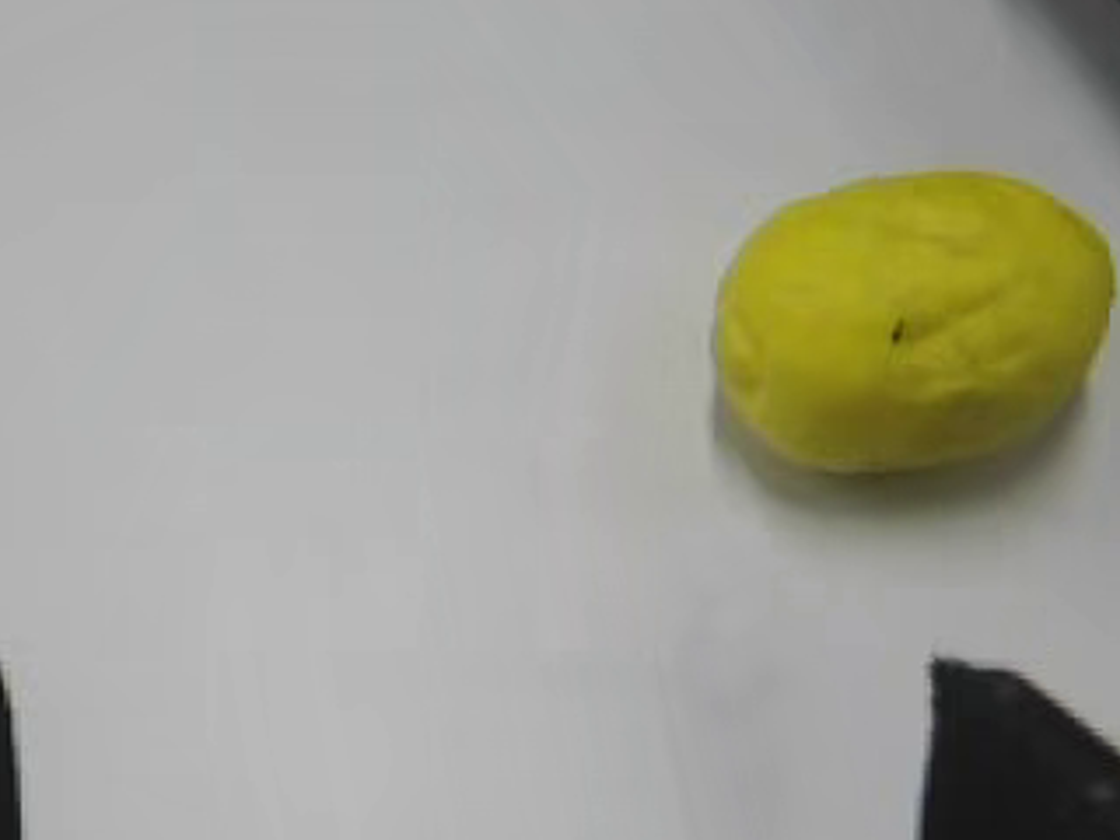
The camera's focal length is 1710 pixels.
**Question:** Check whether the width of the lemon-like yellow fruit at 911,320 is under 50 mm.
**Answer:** no

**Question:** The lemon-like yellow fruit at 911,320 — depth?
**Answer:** about 336 mm

